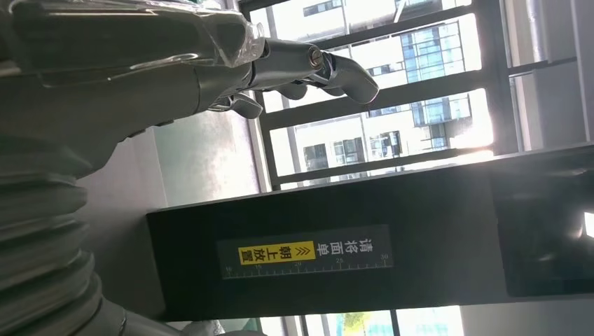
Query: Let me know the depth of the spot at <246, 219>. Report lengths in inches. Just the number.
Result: 14.3
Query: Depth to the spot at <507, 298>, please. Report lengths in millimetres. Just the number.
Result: 301
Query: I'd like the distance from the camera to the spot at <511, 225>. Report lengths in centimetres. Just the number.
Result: 29.3
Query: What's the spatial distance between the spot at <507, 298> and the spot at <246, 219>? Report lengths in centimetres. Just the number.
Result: 28.7
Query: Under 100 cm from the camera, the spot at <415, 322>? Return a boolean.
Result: False
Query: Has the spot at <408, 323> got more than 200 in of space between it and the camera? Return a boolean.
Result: False
